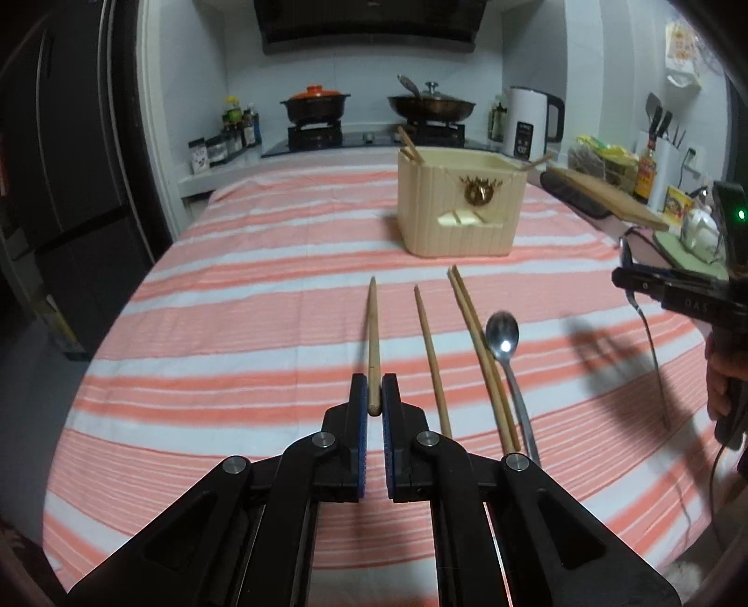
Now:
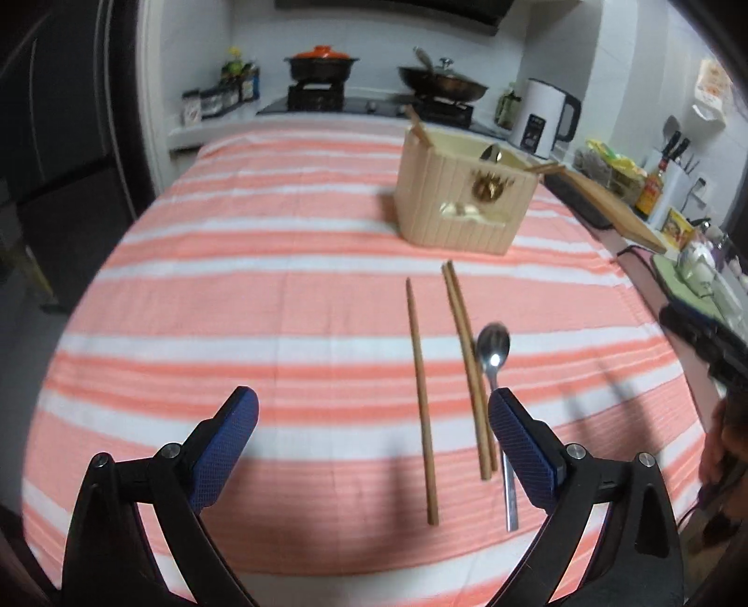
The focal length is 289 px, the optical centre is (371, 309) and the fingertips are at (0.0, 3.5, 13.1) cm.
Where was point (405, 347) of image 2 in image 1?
[418, 345]
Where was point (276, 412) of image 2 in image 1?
[297, 412]
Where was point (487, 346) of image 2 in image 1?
[496, 334]
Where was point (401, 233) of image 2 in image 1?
[407, 248]
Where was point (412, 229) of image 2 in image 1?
[415, 242]
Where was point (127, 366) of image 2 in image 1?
[154, 383]
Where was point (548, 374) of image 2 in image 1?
[561, 356]
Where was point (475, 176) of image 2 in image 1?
[464, 182]
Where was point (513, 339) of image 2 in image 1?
[523, 327]
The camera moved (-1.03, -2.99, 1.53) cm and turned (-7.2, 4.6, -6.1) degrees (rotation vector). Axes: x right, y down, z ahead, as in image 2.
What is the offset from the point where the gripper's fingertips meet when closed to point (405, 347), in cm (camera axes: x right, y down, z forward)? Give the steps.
In image 1: (418, 345)
Lens distortion: small
With the camera's turn undone = (418, 345) rotated by (7.2, -4.6, 6.1) degrees = (392, 312)
Parallax in y = 312 - 347 = -35 px
Pixels from centre = 312 - 309 = 3 px
Depth = (focal length * move down - pixels from centre * move ahead) / parallax = (289 * (-2.99) - 3 * 1.53) / (-35) = (-864.11 - 4.59) / (-35) = -868.7 / (-35) = 24.8 cm
Right of the camera = (x - centre x) * depth / focal length = (405 - 371) * 24.8 / 289 = 2.9 cm
Down from the camera = (y - centre y) * depth / focal length = (347 - 309) * 24.8 / 289 = 3.3 cm
Offset = (right, down, depth) - fingertips = (2.9, 3.3, 24.8) - (0.0, 3.5, 13.1) = (2.9, -0.2, 11.7) cm
Would the fingertips close on that exact spot? no
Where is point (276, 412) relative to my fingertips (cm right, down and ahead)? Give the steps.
In image 1: (297, 412)
Lens distortion: small
With the camera's turn undone = (297, 412) rotated by (7.2, -4.6, 6.1) degrees = (266, 365)
Parallax in y = 365 - 412 = -47 px
Pixels from centre = 365 - 309 = 56 px
Depth = (focal length * move down - pixels from centre * move ahead) / parallax = (289 * (-2.99) - 56 * 1.53) / (-47) = (-864.11 - 85.68) / (-47) = -949.79 / (-47) = 20.2 cm
Right of the camera ≈ -7.2 cm
Down from the camera ≈ 7.9 cm
Offset = (right, down, depth) - fingertips = (-7.2, 7.9, 20.2) - (0.0, 3.5, 13.1) = (-7.2, 4.4, 7.1) cm
Would the fingertips close on that exact spot? no
